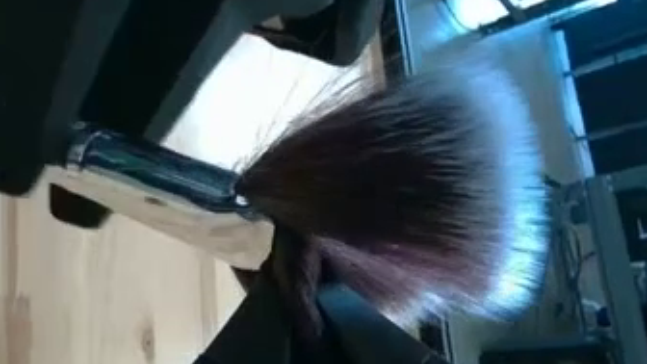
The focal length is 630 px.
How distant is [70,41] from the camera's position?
94 mm

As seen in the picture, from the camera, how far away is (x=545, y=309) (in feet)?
10.22

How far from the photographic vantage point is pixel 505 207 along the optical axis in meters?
0.10

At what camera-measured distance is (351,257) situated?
0.326 ft

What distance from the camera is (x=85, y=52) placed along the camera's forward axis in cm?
9.8

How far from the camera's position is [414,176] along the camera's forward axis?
0.10m

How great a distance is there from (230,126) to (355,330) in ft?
0.98

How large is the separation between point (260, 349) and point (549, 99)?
14.680 ft

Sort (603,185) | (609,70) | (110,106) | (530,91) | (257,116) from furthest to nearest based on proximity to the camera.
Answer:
(609,70) > (530,91) > (603,185) > (257,116) > (110,106)

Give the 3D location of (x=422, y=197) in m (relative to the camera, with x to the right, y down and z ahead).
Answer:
(0.015, 0.002, 0.098)

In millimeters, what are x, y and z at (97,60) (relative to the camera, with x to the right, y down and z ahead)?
(-38, -20, 102)

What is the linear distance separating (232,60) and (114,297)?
17.5cm

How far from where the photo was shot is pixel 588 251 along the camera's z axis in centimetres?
309.5

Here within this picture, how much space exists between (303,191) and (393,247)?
16 millimetres

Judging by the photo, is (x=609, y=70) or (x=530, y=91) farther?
(x=609, y=70)

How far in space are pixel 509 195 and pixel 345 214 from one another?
0.03 m

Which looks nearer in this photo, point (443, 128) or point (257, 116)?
point (443, 128)

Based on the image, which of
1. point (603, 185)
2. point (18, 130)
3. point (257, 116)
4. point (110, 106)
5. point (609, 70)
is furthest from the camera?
point (609, 70)

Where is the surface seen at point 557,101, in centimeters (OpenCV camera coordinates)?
(155.8, -54.2, 444.4)

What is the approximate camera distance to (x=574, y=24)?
4612mm

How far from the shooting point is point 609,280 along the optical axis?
8.938 ft

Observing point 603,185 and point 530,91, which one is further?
point 530,91

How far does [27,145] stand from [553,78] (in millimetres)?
4756
